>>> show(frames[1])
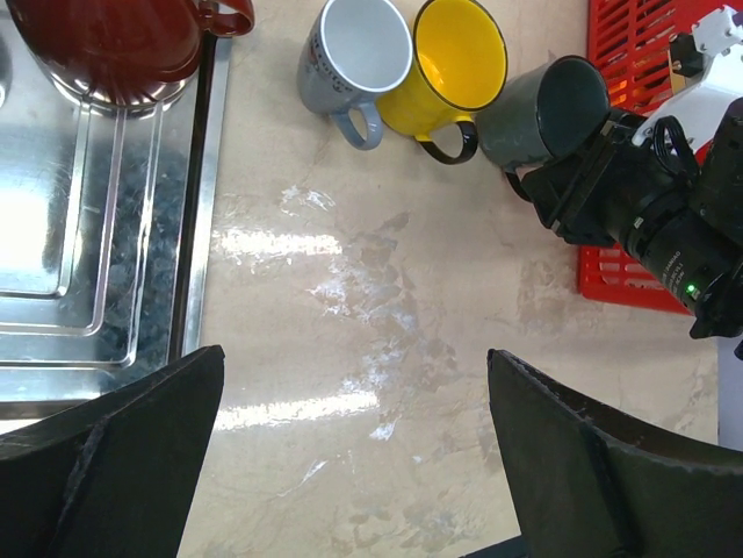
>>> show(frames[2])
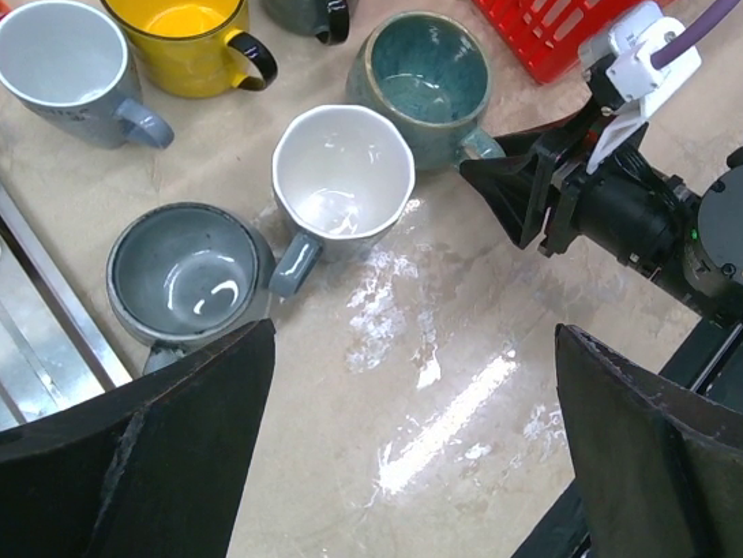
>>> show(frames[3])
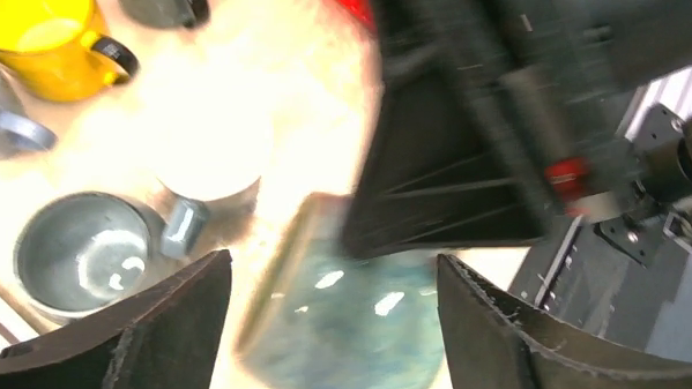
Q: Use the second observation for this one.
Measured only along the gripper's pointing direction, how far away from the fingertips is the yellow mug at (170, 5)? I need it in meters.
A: 0.314
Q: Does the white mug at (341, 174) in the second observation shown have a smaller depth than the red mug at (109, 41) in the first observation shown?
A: No.
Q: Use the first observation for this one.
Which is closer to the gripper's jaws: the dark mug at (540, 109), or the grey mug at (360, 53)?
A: grey mug
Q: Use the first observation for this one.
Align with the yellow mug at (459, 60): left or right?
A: right
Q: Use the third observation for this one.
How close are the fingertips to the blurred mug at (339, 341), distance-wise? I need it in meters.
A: 0.045
